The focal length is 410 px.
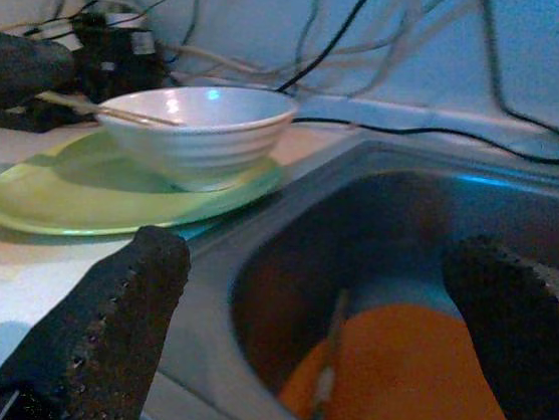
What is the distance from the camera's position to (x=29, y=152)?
1.418 feet

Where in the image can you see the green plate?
(89, 200)

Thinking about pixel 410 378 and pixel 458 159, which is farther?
pixel 458 159

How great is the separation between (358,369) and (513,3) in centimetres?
38.4

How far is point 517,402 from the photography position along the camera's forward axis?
76 mm

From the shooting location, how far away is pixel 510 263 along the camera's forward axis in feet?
0.250

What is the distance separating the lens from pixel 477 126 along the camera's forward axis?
0.459 metres

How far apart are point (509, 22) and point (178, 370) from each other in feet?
1.462

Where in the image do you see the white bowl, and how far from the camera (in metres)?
(197, 135), 0.273 metres

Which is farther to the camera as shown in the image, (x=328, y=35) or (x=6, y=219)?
(x=328, y=35)

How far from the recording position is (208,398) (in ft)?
0.519

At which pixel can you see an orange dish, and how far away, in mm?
(421, 396), 288 mm

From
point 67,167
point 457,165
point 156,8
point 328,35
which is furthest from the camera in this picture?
point 156,8

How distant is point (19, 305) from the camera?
0.687ft

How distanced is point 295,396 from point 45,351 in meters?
0.307

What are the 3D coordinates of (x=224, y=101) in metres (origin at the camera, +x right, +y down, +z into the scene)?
(-0.053, -0.103, 0.388)

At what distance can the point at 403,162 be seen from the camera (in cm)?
43.0

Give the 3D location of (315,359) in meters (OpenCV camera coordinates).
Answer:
(0.032, 0.135, 0.364)

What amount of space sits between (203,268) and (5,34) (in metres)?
0.143

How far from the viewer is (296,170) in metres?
0.401
